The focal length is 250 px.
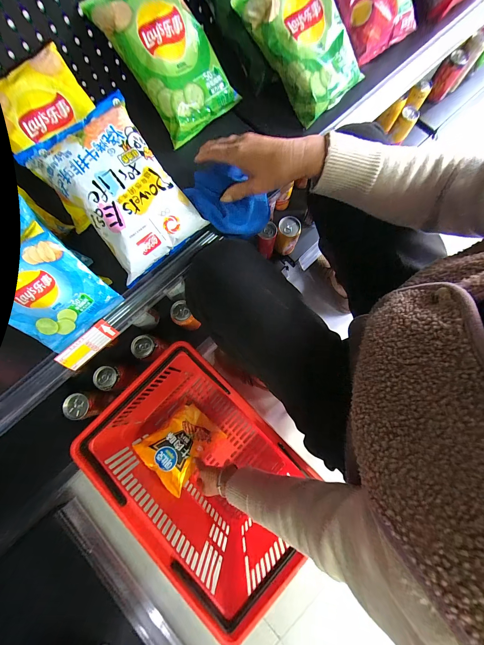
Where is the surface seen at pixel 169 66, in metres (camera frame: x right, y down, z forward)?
(-0.115, -0.408, 0.401)

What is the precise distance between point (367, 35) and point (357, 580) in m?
0.84

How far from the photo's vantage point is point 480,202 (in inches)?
11.62

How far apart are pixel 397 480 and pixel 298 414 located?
28.6 cm

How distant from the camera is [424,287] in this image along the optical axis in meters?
0.24

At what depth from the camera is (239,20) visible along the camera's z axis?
41.2 centimetres

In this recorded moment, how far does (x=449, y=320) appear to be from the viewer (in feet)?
0.64

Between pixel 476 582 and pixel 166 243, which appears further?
pixel 166 243

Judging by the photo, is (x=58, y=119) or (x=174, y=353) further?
(x=174, y=353)

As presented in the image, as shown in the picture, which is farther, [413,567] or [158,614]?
[158,614]

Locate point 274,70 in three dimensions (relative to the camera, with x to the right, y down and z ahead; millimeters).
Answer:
(58, -446, 445)

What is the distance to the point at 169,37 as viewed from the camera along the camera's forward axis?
1.306 ft

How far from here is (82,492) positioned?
2.235 feet

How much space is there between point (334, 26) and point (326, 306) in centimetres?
61.3

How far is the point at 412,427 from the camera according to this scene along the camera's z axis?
188 millimetres

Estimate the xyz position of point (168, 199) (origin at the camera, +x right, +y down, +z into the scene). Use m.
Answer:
(-0.110, -0.184, 0.376)

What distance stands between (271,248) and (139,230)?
0.42 meters

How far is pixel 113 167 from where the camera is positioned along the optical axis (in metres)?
0.35

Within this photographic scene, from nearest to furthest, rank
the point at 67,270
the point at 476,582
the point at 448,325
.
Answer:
the point at 476,582, the point at 448,325, the point at 67,270

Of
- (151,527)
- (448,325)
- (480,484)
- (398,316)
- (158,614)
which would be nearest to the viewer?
(480,484)

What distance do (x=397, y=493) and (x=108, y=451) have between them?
617mm

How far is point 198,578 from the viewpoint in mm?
489

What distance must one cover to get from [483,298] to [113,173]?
1.452 ft
